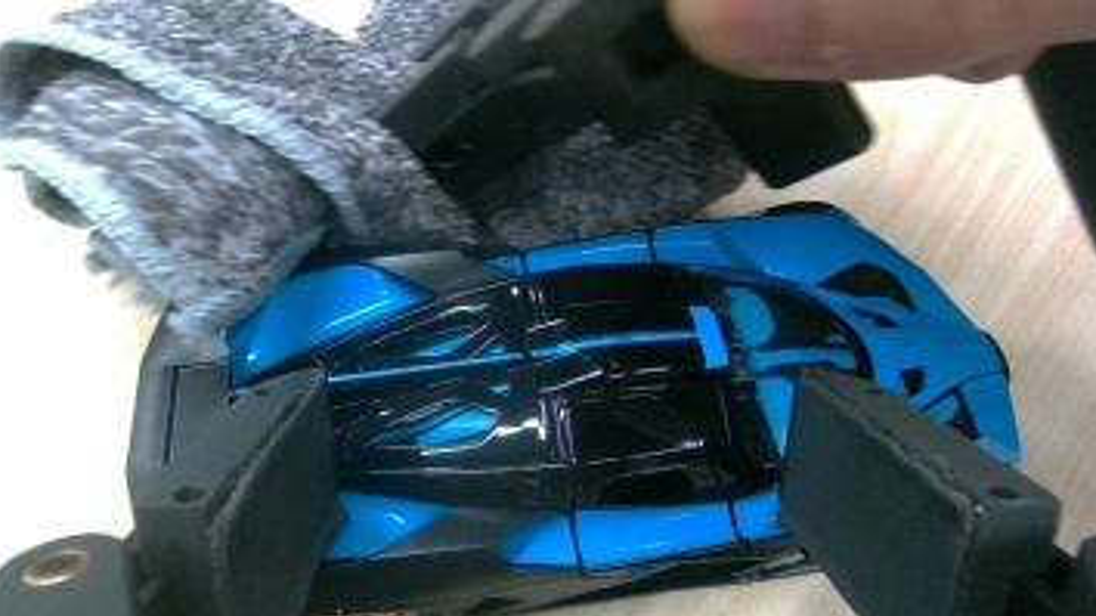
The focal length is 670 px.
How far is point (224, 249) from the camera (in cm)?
10.5
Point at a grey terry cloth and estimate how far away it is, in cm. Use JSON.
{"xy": [187, 131], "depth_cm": 10.6}
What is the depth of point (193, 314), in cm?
10.6
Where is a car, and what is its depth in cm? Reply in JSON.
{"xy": [561, 379], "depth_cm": 10.3}
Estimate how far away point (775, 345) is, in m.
0.12
